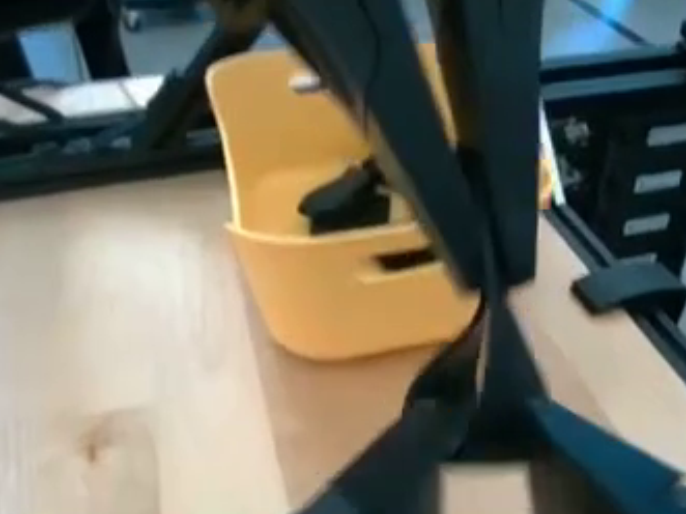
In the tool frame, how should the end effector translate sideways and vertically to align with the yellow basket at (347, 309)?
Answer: Left 44 millimeters, then down 37 millimeters.
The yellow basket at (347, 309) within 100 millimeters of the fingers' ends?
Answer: No.
